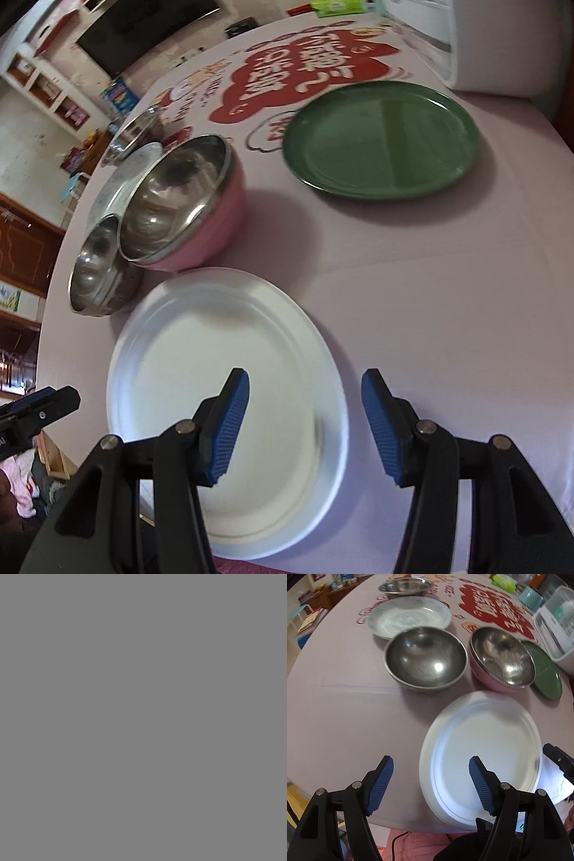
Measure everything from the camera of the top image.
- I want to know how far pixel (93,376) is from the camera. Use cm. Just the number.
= 25.5
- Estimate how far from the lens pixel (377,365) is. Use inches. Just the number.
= 5.9
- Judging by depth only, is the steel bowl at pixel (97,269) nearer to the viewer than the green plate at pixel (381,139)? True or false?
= False
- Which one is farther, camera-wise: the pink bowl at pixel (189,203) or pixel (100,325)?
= pixel (100,325)
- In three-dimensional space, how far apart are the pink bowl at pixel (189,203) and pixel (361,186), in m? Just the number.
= 0.147
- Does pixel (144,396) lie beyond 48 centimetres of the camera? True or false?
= False
